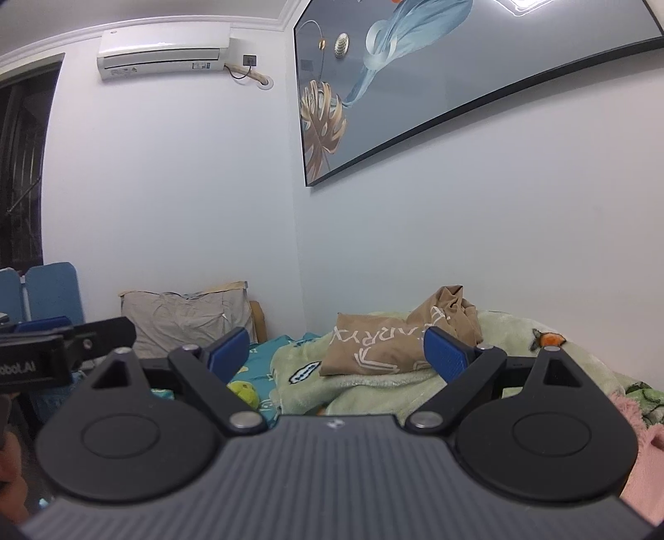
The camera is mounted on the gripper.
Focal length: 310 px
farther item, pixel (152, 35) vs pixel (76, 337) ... pixel (152, 35)
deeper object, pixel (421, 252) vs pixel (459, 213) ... pixel (421, 252)
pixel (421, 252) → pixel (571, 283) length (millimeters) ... 437
